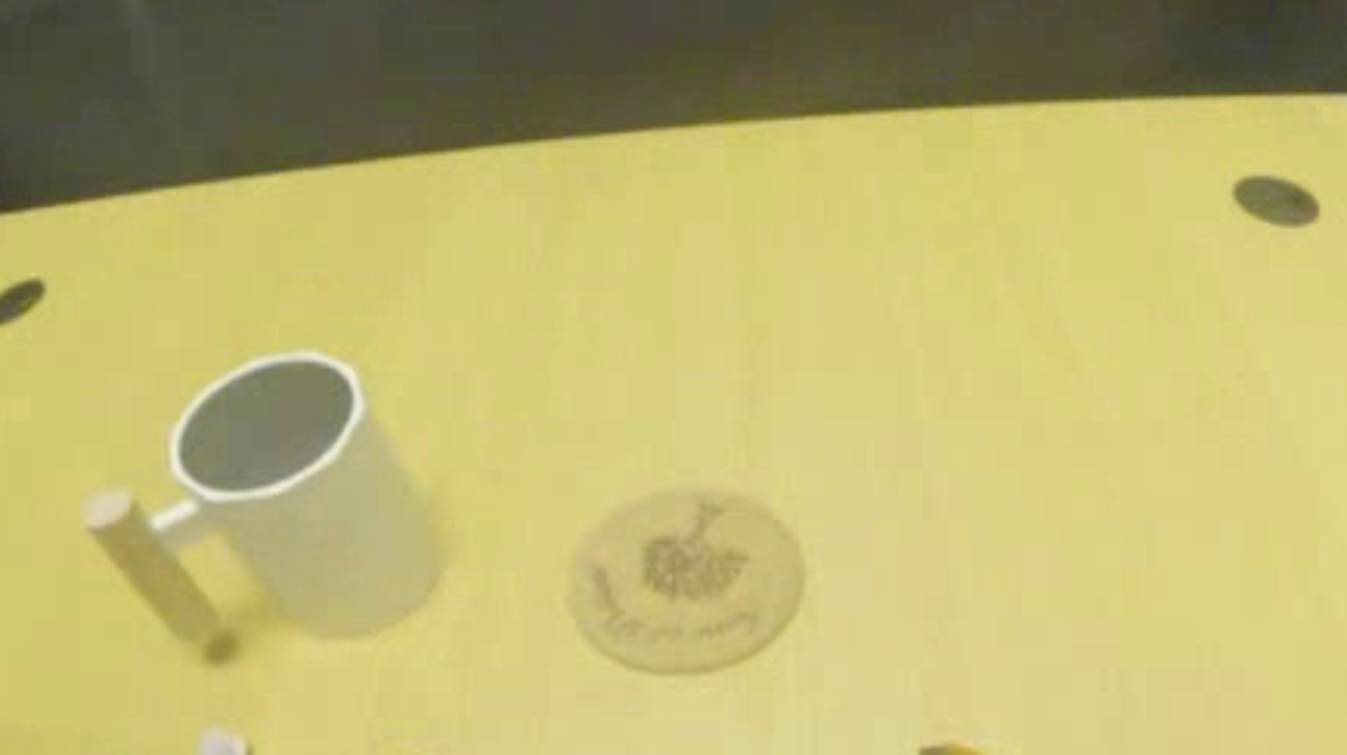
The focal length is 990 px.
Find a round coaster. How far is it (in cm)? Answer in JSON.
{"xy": [682, 586], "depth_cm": 37.7}
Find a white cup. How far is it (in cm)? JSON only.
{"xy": [323, 478], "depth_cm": 32.4}
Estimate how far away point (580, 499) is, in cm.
43.1
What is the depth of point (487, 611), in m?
0.385
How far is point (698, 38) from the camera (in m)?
0.677
